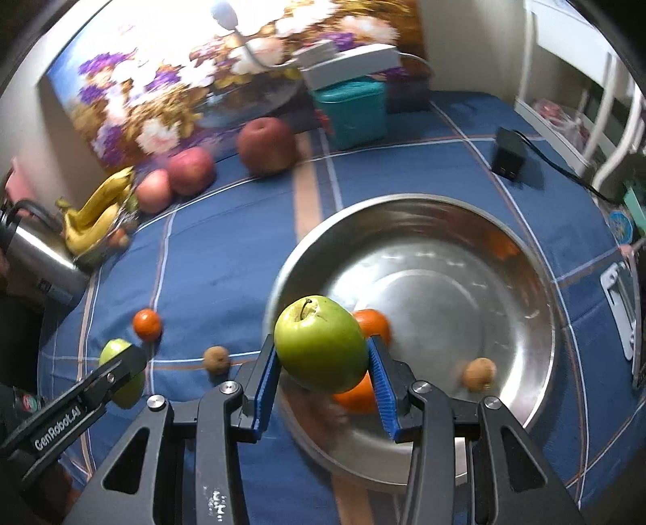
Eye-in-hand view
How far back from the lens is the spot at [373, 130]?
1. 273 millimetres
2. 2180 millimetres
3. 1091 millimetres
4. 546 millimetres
1

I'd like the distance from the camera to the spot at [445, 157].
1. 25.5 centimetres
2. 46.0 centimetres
1

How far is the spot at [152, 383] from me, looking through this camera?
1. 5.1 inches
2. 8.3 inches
2

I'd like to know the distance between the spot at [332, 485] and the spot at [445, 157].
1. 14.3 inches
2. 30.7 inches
1

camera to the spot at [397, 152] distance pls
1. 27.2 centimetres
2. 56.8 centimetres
1

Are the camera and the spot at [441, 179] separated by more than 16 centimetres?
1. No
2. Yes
2

